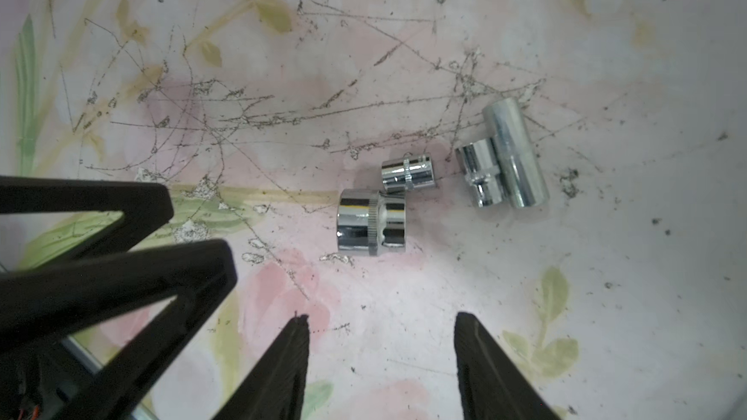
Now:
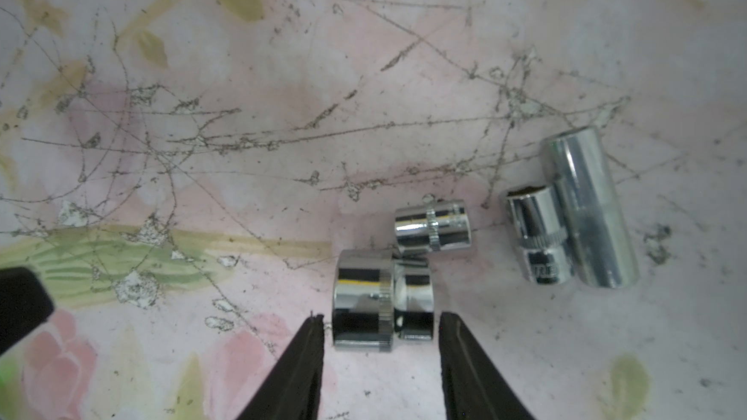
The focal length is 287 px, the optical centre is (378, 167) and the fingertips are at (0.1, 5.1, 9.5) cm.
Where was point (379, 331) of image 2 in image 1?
[368, 240]
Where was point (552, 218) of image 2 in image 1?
[487, 158]
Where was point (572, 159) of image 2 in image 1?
[499, 118]
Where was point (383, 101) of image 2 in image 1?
[375, 87]
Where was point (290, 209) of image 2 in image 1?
[308, 167]
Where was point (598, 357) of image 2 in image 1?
[532, 269]
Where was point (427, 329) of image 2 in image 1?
[401, 238]
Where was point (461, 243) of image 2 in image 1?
[428, 182]
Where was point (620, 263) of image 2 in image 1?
[533, 188]
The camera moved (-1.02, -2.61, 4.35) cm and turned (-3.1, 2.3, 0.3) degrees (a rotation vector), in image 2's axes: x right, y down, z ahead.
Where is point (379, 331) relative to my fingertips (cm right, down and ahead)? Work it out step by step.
Match in image 1: (368, 240)
Lens distortion: small
Without the rotation = (368, 240) rotated by (3.1, -2.3, -0.3) degrees = (357, 224)
Parallax in y = 224 - 331 = -107 px
Pixels from centre = 224 - 167 = 57 px
Depth = (focal length × move down - pixels from centre × move ahead) / parallax = (287 × (-2.61) - 57 × 4.35) / (-107) = (-749.07 - 247.95) / (-107) = -997.02 / (-107) = 9.3 cm
Right of the camera ≈ 0.0 cm
Down from the camera ≈ 5.0 cm
Offset = (right, down, depth) - fingertips = (0.0, 5.0, 9.3) - (0.1, 5.1, 9.5) = (-0.1, -0.1, -0.2) cm
Between the fingers? yes
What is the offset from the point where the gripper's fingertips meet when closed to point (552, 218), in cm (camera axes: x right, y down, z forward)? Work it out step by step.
Match in image 1: (487, 158)
Lens distortion: small
Without the rotation = (487, 158) rotated by (3.1, -2.3, -0.3) degrees = (474, 142)
Parallax in x = 474 - 552 = -78 px
Pixels from centre = 474 - 378 = 96 px
Depth = (focal length × move right - pixels from centre × move ahead) / parallax = (287 × (-1.02) - 96 × 4.35) / (-78) = (-292.74 - 417.6) / (-78) = -710.34 / (-78) = 9.1 cm
Right of the camera = (x - centre x) × depth / focal length = (552 - 378) × 9.1 / 287 = 5.5 cm
Down from the camera = (y - centre y) × depth / focal length = (218 - 167) × 9.1 / 287 = 1.6 cm
Offset = (right, down, depth) - fingertips = (5.5, 1.6, 9.1) - (0.1, 5.1, 9.5) = (5.4, -3.5, -0.4) cm
Between the fingers? no
